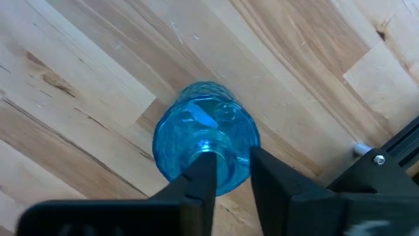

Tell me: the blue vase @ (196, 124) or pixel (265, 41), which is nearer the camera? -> It looks like the blue vase @ (196, 124) is nearer.
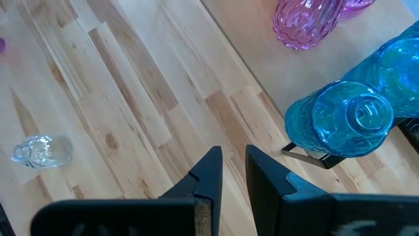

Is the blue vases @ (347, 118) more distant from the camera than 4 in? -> Yes.
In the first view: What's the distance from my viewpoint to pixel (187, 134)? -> About 4.5 in.
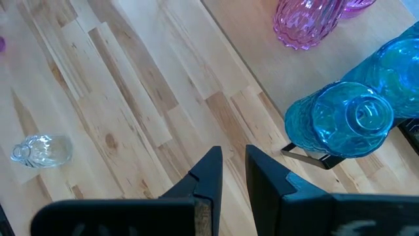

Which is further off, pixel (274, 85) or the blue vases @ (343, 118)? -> Pixel (274, 85) is further away.
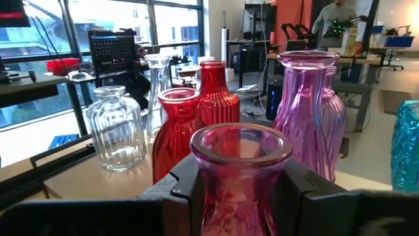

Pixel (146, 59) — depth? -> The camera is 11.5 in from pixel (146, 59).
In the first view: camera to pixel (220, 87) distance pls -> 7.2 in from the camera.
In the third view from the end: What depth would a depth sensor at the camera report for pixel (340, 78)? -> 9.9 in.
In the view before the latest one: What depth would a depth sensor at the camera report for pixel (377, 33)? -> Roughly 10.0 in.
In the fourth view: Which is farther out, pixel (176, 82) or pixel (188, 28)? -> Pixel (188, 28), it's more distant.
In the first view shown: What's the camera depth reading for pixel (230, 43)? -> 7.3 in from the camera.
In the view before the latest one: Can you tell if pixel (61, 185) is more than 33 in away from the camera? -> No.
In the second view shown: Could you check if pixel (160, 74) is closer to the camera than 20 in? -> Yes.
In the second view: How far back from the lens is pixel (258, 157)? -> The depth is 3.5 in.
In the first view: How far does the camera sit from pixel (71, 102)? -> It's about 7.6 in away.
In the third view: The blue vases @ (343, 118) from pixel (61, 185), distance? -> About 19.2 in.
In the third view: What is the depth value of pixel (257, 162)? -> Roughly 3.3 in.
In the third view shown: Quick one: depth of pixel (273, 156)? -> About 15.5 in.
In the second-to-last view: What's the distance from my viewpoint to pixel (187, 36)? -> Looks like 16.6 in.
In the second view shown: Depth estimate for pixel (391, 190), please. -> Somewhere near 14.8 in.
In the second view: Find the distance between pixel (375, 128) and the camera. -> Close to 5.7 in.
